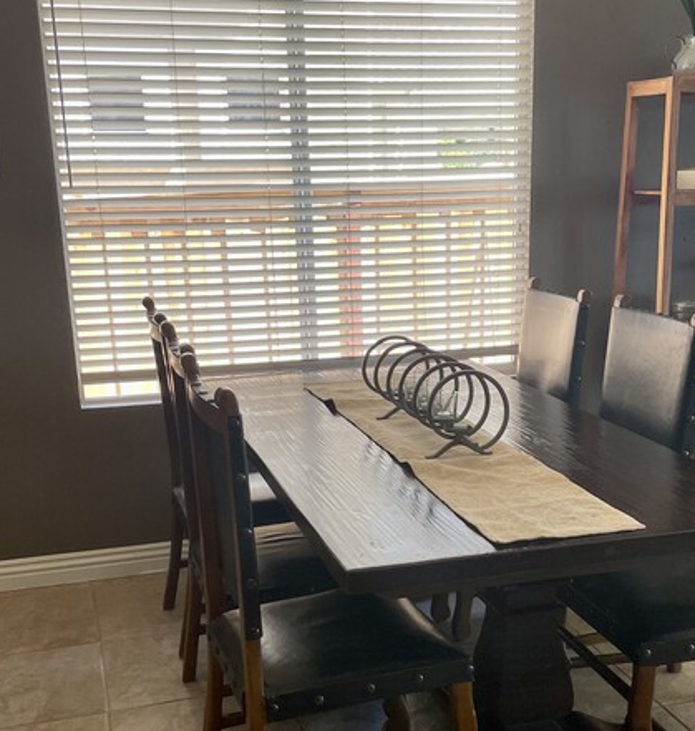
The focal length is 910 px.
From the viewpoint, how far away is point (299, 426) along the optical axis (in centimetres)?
230

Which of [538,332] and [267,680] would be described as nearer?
[267,680]

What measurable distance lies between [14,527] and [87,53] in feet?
5.12

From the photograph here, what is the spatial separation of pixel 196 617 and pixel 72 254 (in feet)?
4.17

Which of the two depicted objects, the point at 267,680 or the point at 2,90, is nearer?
the point at 267,680

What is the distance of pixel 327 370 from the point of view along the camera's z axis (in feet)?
10.7

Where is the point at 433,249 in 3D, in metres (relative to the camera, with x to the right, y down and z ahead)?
(0.32, -0.42, 3.28)

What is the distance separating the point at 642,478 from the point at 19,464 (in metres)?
2.07

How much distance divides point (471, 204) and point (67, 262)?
1415mm

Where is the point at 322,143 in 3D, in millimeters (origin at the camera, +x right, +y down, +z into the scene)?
(-85, -767, 3114)

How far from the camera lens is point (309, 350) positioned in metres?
3.28

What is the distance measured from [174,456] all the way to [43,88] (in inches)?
47.9

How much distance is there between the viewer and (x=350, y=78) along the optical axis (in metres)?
3.08

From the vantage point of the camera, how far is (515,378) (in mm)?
2879

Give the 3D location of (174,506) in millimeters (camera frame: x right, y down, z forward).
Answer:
(-517, 423, 2784)

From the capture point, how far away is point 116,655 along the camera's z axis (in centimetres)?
266

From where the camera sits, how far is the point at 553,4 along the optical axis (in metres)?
3.13

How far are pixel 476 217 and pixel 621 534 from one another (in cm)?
191

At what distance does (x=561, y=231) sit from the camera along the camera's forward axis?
333 cm

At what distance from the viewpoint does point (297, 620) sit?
1.86m
